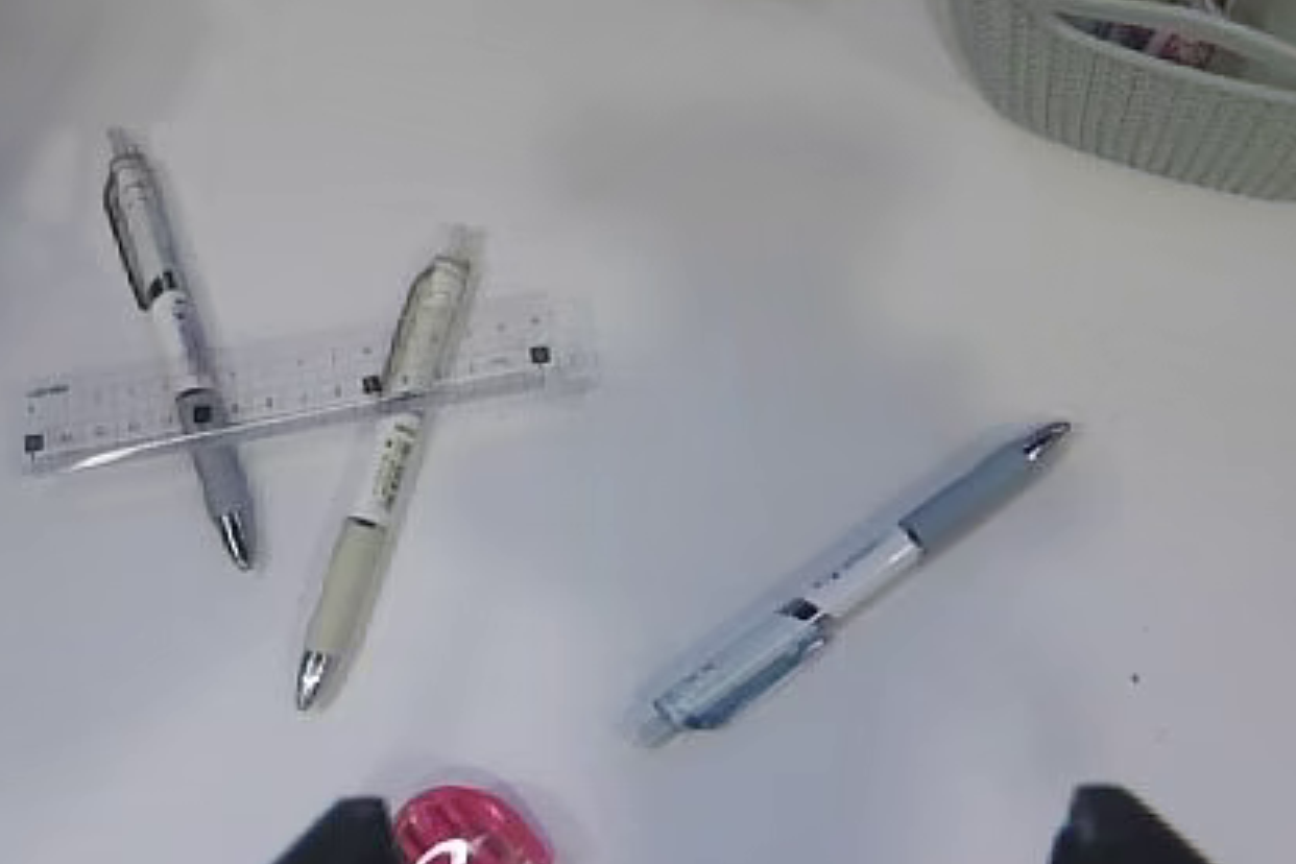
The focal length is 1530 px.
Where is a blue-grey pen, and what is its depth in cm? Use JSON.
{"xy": [746, 665], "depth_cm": 41.4}
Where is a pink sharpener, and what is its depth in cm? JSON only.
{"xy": [477, 856], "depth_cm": 40.0}
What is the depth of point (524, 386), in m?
0.45
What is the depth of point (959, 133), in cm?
46.0
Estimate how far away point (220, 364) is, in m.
0.46
